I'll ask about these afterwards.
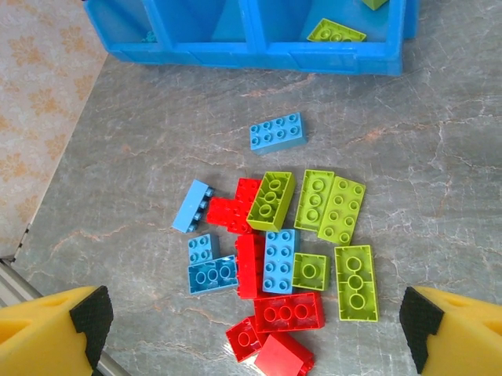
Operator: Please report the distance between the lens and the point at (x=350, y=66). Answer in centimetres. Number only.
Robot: 31
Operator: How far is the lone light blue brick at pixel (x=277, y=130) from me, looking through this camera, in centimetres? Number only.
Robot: 35
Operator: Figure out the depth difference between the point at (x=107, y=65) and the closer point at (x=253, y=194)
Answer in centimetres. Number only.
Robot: 25
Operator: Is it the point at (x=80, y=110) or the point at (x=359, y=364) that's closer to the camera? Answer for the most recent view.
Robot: point at (x=359, y=364)
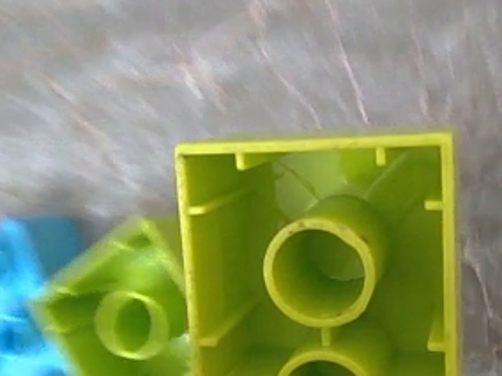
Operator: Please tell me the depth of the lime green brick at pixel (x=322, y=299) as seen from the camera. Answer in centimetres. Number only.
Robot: 8
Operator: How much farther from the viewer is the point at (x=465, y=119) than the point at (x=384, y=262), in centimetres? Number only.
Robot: 5
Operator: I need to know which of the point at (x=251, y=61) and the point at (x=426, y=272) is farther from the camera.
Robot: point at (x=251, y=61)
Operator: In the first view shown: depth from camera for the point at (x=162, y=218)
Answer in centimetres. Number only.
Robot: 42
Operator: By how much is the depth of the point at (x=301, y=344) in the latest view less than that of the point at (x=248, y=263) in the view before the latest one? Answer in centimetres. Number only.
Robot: 22
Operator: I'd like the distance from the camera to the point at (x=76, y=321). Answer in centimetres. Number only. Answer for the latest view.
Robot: 15
